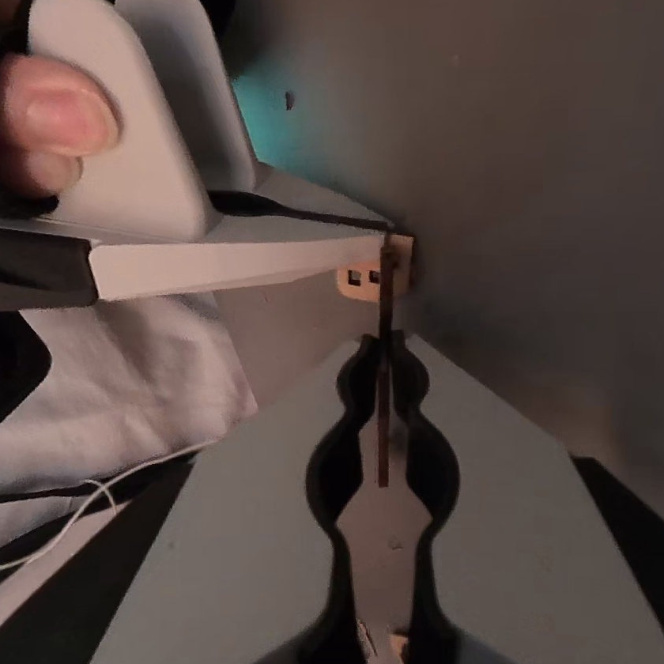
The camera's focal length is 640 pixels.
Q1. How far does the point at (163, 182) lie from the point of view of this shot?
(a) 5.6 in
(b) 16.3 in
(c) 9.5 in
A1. a

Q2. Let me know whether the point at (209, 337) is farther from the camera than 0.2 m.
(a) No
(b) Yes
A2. b

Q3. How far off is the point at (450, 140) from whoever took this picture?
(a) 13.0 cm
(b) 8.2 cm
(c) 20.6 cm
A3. a

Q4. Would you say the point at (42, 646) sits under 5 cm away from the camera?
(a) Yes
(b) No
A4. b

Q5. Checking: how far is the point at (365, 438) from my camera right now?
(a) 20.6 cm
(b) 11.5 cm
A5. a

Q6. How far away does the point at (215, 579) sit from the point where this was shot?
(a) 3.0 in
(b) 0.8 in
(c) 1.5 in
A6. a

